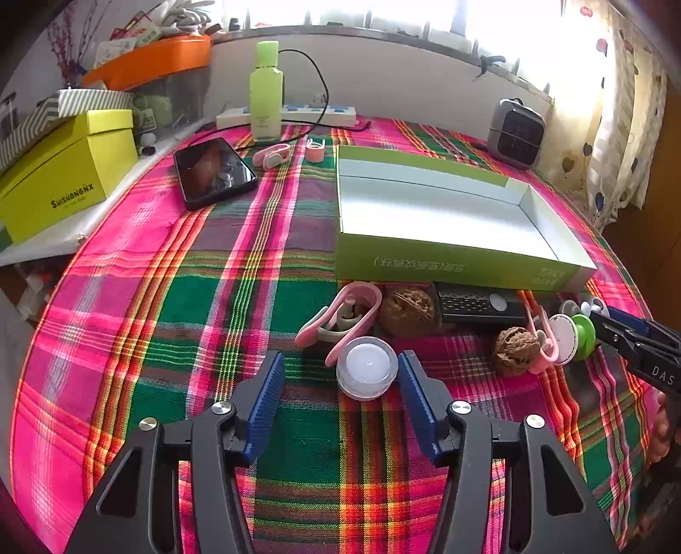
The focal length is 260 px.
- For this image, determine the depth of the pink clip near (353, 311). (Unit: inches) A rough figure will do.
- About 5 inches.
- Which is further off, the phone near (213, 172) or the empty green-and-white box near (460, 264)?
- The farther one is the phone.
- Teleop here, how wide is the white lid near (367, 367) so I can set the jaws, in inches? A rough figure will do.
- 1 inch wide.
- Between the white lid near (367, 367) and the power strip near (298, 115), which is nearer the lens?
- Pretty sure it's the white lid.
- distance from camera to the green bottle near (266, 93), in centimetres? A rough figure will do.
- Close to 27 centimetres.
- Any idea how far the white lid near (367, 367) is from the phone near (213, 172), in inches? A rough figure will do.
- Roughly 10 inches.
